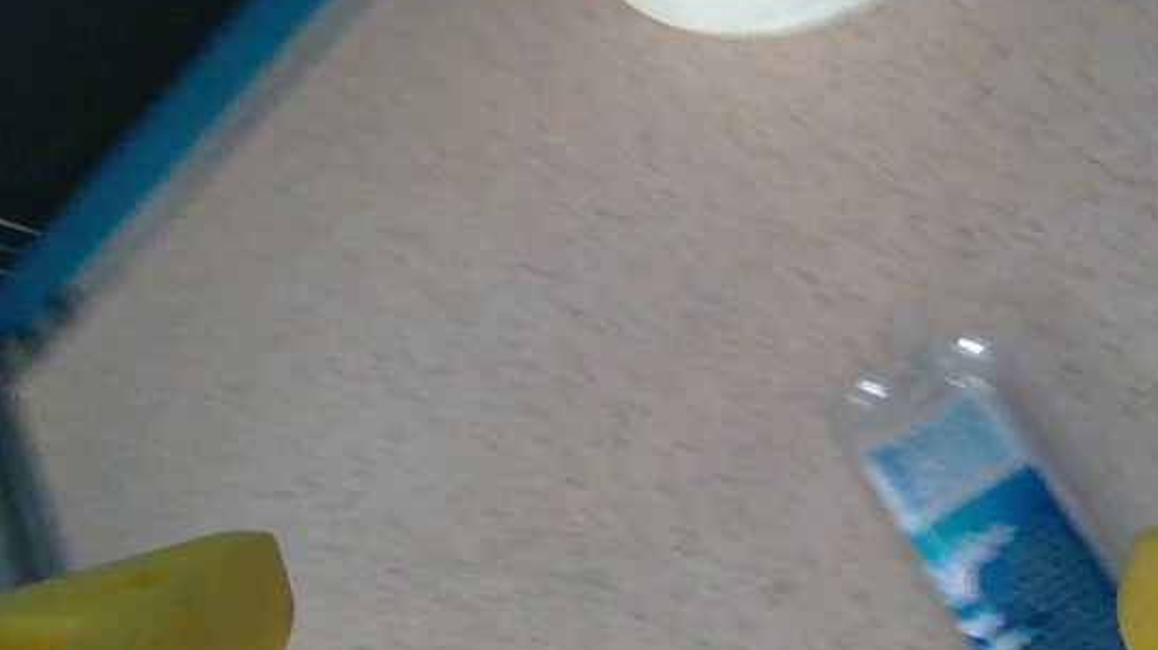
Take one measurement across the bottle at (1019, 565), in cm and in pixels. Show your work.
Physical size ≈ 4.1 cm
Edge pixels: (948, 604), (1083, 532)
Size in pixels = √((1083 − 948)² + (604 − 532)²) = 153 px
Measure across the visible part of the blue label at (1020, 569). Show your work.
Physical size ≈ 4.0 cm
Edge pixels: (951, 610), (1082, 535)
Size in pixels = √((1082 − 951)² + (610 − 535)²) = 151 px
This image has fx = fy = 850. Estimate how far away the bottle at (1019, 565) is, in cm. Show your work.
Depth = focal length × physical size ÷ size in pixels = 850 × 4.1 ÷ 153 = 22.8 cm
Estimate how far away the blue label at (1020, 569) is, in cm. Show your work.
Depth = focal length × physical size ÷ size in pixels = 850 × 4.0 ÷ 151 = 22.5 cm
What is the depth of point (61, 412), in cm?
48.3
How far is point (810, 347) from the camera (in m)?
0.320
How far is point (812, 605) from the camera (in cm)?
29.2
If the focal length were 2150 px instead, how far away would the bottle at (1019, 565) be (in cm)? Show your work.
Depth = focal length × physical size ÷ size in pixels = 2150 × 4.1 ÷ 153 = 57.6 cm
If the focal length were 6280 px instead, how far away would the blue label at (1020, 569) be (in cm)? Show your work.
Depth = focal length × physical size ÷ size in pixels = 6280 × 4.0 ÷ 151 = 166.4 cm
